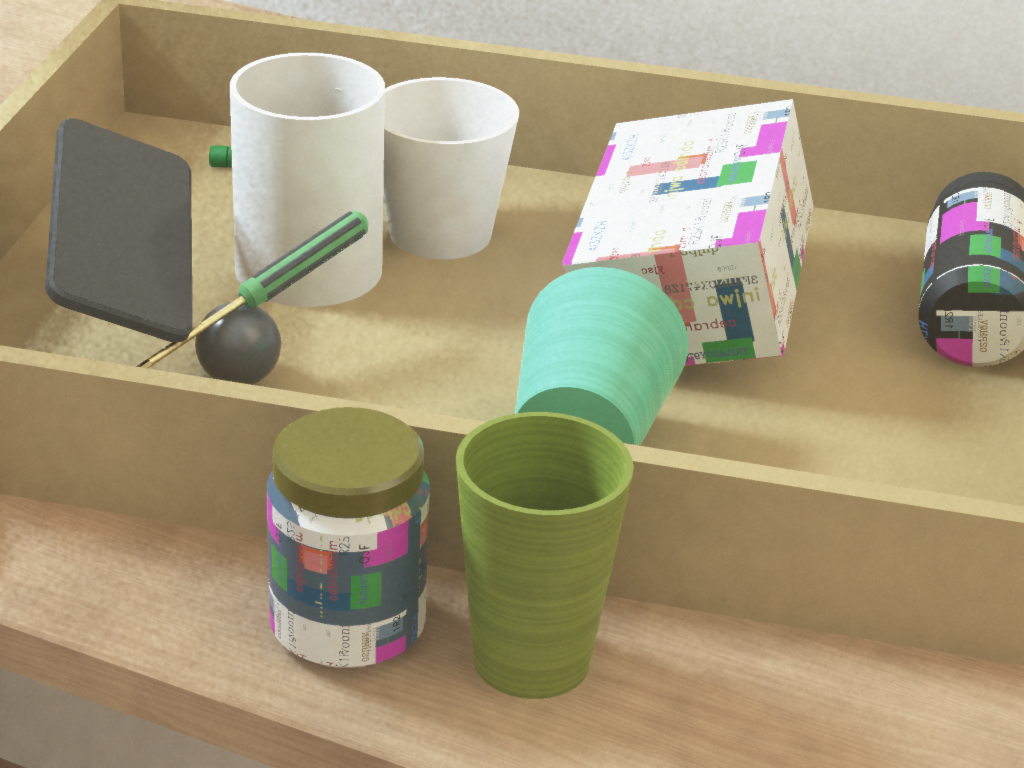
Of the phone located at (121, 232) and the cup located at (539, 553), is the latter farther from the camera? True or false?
False.
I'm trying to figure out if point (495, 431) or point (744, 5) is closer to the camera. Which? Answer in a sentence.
Looking at point (495, 431) and point (744, 5), what sits nearer the lens is point (495, 431).
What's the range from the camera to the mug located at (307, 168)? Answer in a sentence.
The distance between the lens and the mug located at (307, 168) is 110.4 centimetres.
